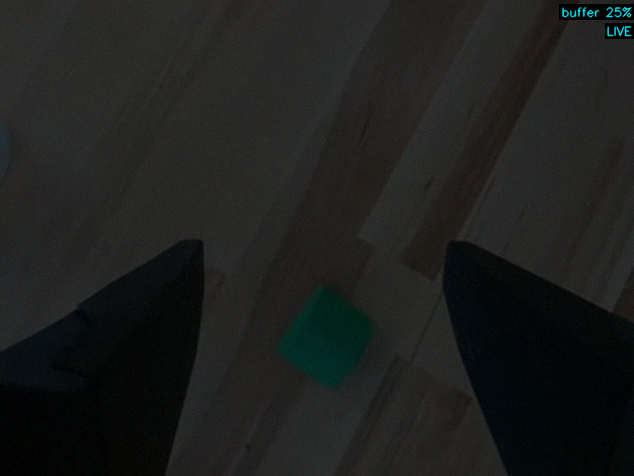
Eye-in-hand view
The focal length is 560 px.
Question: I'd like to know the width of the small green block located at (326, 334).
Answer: about 0.035 m

